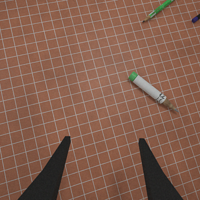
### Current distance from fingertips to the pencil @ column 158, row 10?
Estimated at 23.9 centimeters.

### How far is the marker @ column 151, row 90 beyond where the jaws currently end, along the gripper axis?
10.6 centimeters.

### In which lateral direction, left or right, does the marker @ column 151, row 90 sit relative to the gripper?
From what I can see, right.

